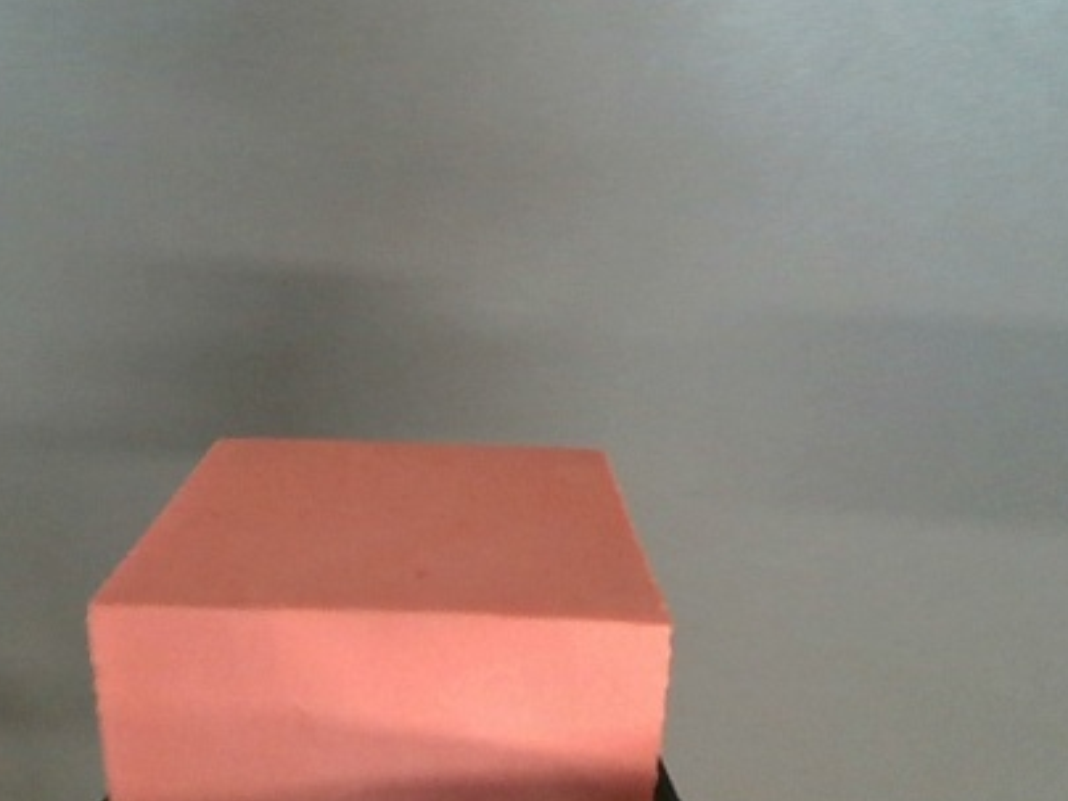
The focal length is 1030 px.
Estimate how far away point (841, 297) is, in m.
0.294
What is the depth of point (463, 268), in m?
0.303
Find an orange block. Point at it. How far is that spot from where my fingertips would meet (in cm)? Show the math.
Where the fingertips would meet: pixel (403, 744), depth ≈ 16.4 cm
Orange block: pixel (379, 656), depth ≈ 10.6 cm
Forward = object depth - fingertip depth = 10.6 - 16.4 = -5.8 cm
Right of the fingertips ≈ 0.1 cm
Down from the fingertips ≈ -3.0 cm
Total distance = sqrt(forward^2 + right^2 + down^2) = sqrt((-5.8)^2 + 0.1^2 + (-3.0)^2) = 6.5 cm
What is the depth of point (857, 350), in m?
0.299
